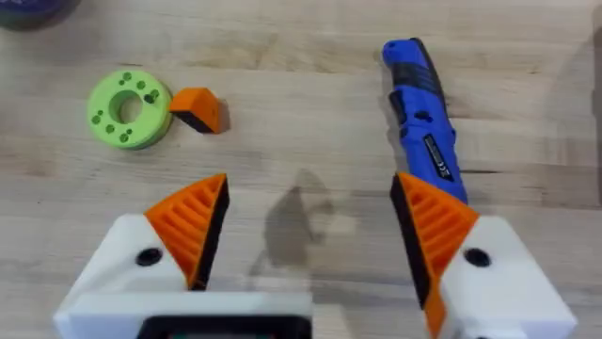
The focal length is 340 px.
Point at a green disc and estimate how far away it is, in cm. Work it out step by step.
Pixel: (126, 84)
Edges: (129, 71), (129, 148)
Span in pixels = 148 − 71 = 77 px
True span ≈ 8.9 cm
Distance from the camera = focal length × true span ÷ span in pixels = 340 × 8.9 ÷ 77 = 39.3 cm
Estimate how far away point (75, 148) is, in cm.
39.1
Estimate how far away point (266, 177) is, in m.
0.38
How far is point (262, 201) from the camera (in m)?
0.38
